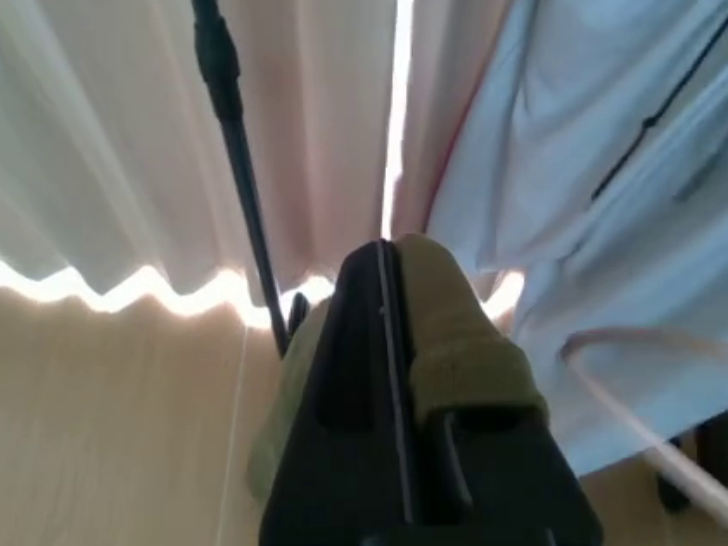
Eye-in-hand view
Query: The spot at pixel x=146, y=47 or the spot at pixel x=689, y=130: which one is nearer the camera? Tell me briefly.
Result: the spot at pixel x=689, y=130
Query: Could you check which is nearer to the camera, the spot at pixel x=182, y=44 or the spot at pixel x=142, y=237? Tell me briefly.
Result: the spot at pixel x=182, y=44
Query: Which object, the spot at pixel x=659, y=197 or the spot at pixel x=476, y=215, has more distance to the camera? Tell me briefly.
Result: the spot at pixel x=476, y=215
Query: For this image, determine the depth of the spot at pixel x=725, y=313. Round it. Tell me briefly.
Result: The camera is 38 cm from the spot at pixel x=725, y=313.
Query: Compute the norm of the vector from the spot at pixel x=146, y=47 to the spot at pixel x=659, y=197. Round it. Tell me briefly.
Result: roughly 53 cm
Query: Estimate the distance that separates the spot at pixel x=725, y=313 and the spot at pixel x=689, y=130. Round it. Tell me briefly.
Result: Best guess: 13 cm.
